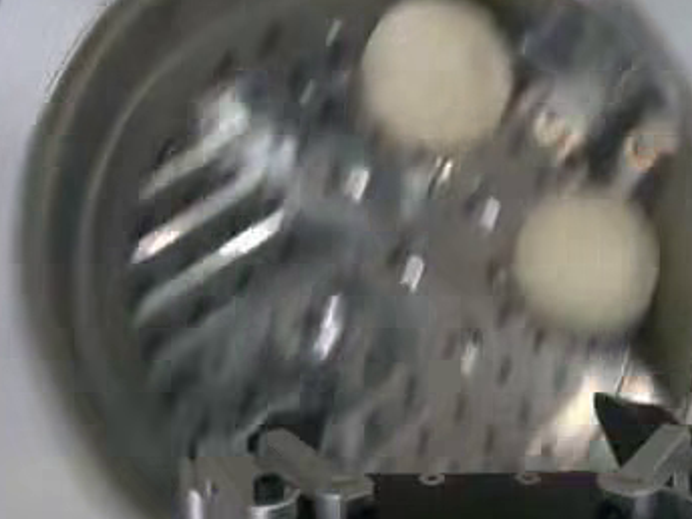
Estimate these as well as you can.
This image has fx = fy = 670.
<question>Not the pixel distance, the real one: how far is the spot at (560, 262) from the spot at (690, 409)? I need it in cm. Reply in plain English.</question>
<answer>Measured point to point, the spot at (560, 262) and the spot at (690, 409) are 9.3 centimetres apart.</answer>
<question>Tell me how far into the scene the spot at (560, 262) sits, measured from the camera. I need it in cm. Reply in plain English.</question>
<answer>Measured from the camera, the spot at (560, 262) is 32.1 centimetres away.</answer>
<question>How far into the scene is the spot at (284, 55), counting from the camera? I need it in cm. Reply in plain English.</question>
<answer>The z-distance from the camera to the spot at (284, 55) is 33.6 centimetres.</answer>
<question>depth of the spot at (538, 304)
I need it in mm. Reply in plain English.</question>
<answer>The depth of the spot at (538, 304) is 330 millimetres.</answer>
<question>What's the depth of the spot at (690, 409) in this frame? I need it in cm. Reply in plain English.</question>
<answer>The spot at (690, 409) lies at roughly 29.6 centimetres from the camera.</answer>
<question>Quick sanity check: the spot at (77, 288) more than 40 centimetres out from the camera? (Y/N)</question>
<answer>N</answer>
